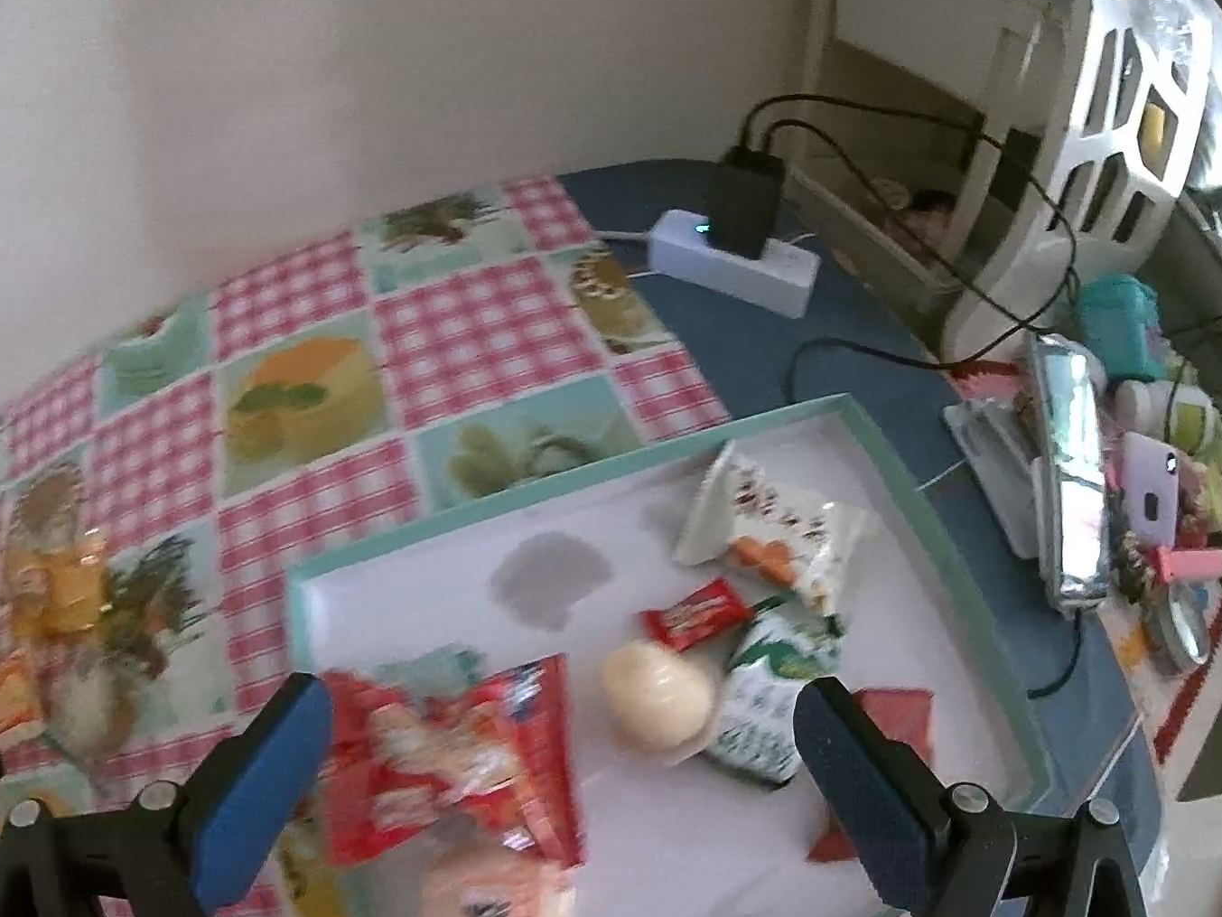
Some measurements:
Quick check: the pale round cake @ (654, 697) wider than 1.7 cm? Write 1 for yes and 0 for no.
1

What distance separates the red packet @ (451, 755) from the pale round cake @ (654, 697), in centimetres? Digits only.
7.4

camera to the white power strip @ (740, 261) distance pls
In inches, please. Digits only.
12.9

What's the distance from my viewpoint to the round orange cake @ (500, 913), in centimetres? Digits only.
14.4

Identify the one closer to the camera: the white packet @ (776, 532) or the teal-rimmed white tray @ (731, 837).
teal-rimmed white tray

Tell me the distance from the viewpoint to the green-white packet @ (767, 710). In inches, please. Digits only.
7.6

